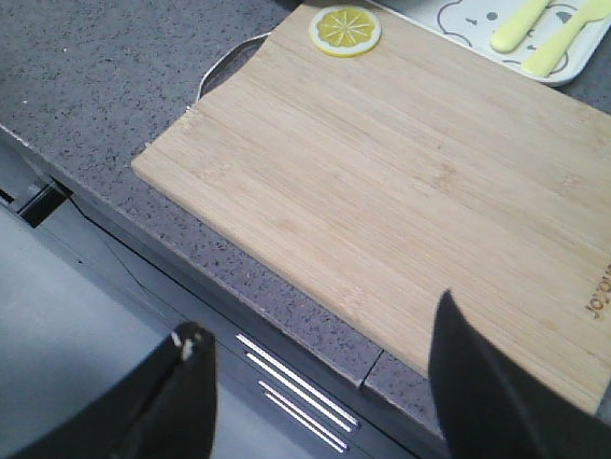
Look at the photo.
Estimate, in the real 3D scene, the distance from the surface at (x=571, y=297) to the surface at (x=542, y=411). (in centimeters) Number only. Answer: 28.0
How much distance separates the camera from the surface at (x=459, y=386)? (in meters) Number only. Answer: 0.095
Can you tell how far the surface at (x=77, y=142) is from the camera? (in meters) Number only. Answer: 0.404
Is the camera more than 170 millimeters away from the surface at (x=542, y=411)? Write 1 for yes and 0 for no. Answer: 0
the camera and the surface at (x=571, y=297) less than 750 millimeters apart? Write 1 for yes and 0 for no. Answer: 1
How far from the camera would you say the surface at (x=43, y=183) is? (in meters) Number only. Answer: 0.622
